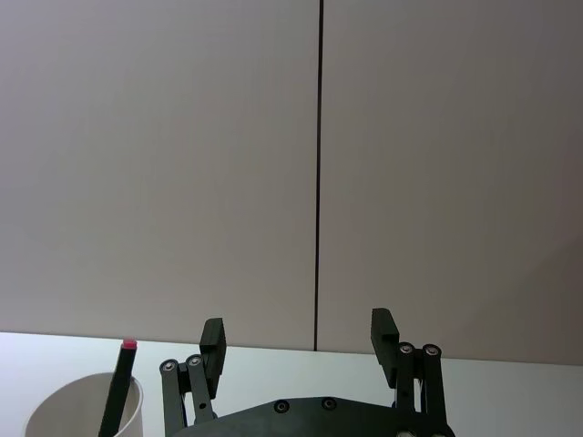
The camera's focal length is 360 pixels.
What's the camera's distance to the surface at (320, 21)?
0.37 meters
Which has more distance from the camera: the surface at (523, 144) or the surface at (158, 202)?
the surface at (158, 202)
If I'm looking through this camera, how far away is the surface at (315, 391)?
0.47 meters
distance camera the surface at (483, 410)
0.44 meters
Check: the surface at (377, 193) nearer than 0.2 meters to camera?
no
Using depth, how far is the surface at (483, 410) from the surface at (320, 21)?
0.49 meters
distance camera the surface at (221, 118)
0.42 meters
